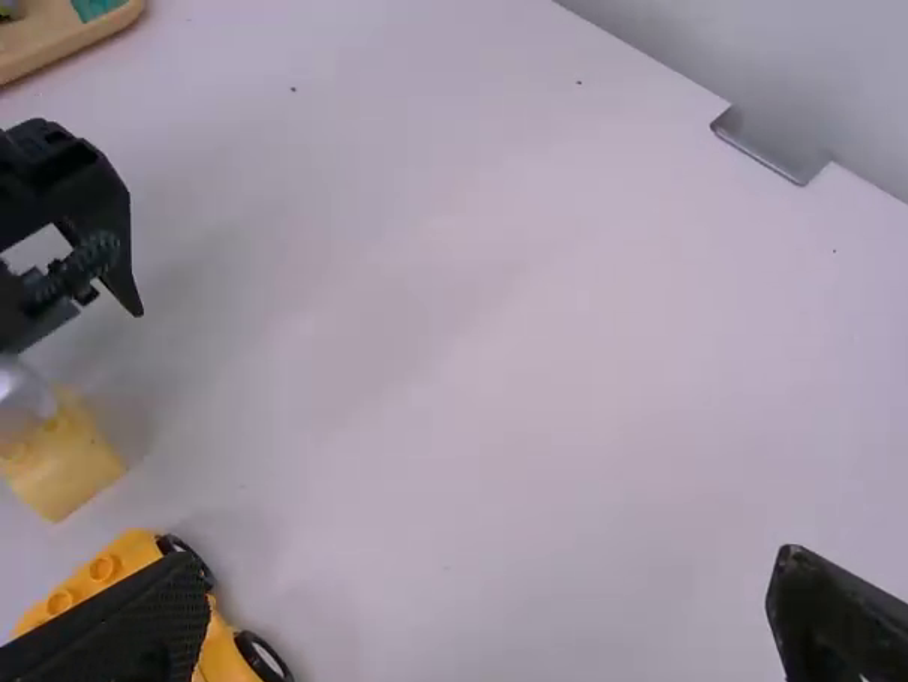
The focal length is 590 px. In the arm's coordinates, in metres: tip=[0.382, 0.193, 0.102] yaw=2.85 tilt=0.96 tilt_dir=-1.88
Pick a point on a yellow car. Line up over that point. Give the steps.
Yellow car: at (244, 681)
Where the gripper would land: (483, 643)
Offset right in the picture ≈ -0.076 m
Offset up in the picture ≈ -0.014 m
Picture right, in the arm's axes = (cos(yaw), sin(yaw)) = (cos(2.85), sin(2.85)) = (-0.958, 0.287)
Picture up, in the arm's axes = (-sin(yaw), cos(yaw)) = (-0.287, -0.958)
Move = offset right × picture right + offset up × picture up = -0.076 × (-0.958, 0.287) + (-0.014) × (-0.287, -0.958) = (0.077, -0.008) m
New position = tip + move = (0.382, 0.193) + (0.077, -0.008) = (0.459, 0.185) m
Distance to move = √(0.077² + (-0.008)²) = 0.077 m
Lined up before the move (within 0.02 m)? 0.077 ≥ 0.02, so no
